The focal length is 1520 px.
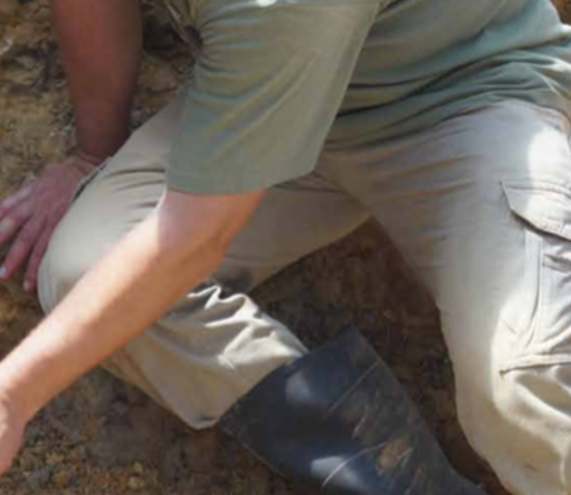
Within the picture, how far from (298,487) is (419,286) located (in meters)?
0.62

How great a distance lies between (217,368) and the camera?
2.98 meters

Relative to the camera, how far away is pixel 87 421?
10.7 ft

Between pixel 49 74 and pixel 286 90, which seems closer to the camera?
pixel 286 90

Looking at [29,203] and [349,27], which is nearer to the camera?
[349,27]

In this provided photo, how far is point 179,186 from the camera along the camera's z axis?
8.36 feet

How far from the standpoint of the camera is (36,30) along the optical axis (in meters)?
3.46

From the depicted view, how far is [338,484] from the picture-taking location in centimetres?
302

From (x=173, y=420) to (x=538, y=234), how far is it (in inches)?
35.8

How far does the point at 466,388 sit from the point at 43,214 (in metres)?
0.97

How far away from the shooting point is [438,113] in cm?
307

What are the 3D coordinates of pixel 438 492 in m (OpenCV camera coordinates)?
(0.30, 0.48, 3.05)

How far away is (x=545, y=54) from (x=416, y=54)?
0.33 m

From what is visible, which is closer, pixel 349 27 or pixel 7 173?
pixel 349 27

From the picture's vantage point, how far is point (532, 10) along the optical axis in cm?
324

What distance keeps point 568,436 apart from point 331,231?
29.3 inches

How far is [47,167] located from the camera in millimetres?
3311

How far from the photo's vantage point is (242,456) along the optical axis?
131 inches

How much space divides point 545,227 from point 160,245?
786mm

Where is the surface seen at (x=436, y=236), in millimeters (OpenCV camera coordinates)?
(299, -22, 3022)

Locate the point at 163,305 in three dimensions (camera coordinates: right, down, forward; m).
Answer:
(-0.21, 0.10, 2.63)
